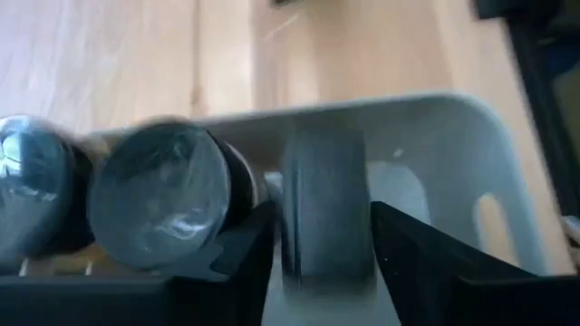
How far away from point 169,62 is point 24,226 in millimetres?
176

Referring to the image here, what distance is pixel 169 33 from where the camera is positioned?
0.235 meters

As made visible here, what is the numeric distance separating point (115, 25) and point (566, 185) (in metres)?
0.347

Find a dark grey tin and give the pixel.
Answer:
(323, 208)

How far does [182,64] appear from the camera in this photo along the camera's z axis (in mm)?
227

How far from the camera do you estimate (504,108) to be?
0.194m

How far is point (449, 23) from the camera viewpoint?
213 mm

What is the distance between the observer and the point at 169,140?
0.089 m

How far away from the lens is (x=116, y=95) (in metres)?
0.226

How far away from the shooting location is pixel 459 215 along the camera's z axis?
174mm

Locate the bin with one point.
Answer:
(435,136)

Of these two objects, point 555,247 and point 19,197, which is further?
point 555,247

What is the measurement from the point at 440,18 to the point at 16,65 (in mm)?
341

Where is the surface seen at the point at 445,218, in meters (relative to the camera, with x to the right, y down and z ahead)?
(0.093, 0.032, 0.178)

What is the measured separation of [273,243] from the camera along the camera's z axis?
97 mm

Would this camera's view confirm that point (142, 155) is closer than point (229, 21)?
Yes

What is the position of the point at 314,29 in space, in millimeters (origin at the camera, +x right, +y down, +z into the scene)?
(17, -104, 223)

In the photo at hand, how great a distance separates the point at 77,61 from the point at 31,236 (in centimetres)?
21.2

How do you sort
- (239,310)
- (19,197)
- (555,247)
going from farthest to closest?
(555,247) → (19,197) → (239,310)
